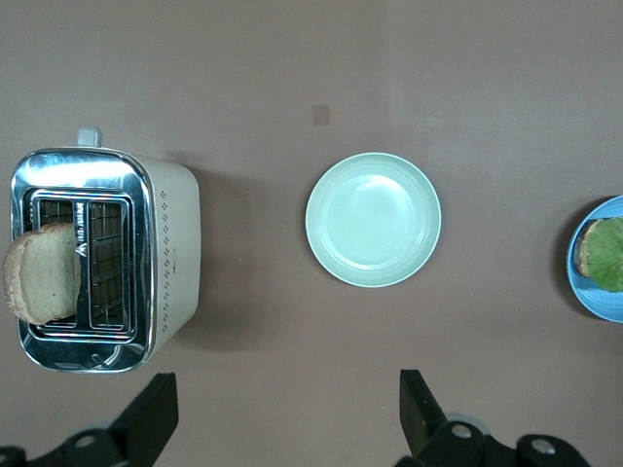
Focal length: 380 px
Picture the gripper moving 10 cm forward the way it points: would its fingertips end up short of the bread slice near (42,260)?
Yes
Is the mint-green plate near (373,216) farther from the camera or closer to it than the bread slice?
Farther
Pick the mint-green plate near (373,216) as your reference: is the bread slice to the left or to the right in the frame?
Left
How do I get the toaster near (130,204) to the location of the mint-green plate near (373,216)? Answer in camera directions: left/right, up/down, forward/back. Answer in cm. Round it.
Right by 28 cm, down by 0 cm, forward by 17 cm
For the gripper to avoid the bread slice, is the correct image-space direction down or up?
Down
